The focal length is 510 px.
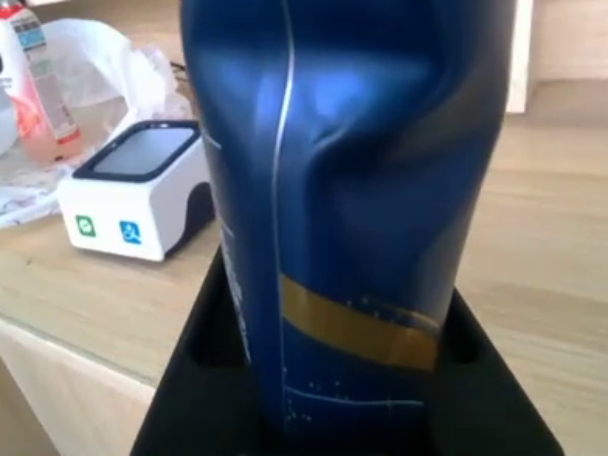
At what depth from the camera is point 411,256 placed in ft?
0.19

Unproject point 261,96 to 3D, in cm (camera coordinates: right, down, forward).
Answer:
(-0.4, -1.3, 5.0)

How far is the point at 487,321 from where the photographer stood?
0.27m

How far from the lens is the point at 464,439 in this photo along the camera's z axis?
67mm

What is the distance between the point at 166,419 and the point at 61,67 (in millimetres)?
631

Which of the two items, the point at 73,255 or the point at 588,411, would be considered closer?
the point at 588,411

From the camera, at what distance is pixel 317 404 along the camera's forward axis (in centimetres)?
6.6

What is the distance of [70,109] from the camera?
2.004 feet

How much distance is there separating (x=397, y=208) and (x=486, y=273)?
10.48 inches

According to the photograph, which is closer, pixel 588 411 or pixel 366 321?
pixel 366 321

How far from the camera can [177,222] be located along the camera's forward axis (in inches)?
14.59

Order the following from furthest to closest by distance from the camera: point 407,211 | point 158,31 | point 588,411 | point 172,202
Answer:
point 158,31 → point 172,202 → point 588,411 → point 407,211

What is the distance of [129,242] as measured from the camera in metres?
0.36

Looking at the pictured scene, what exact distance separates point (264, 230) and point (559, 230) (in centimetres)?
31.2

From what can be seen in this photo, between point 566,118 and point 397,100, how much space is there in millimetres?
471

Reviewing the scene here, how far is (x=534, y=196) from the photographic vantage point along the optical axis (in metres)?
0.36

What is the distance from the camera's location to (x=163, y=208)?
0.36 metres

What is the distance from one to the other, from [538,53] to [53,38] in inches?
21.06

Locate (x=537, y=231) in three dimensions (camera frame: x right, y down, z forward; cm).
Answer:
(14.6, 0.3, 32.5)

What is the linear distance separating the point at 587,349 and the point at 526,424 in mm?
203

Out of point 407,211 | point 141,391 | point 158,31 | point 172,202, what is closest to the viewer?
point 407,211

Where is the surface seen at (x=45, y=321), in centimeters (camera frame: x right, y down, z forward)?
(-17.6, 6.4, 33.5)

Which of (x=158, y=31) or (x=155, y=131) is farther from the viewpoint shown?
(x=158, y=31)
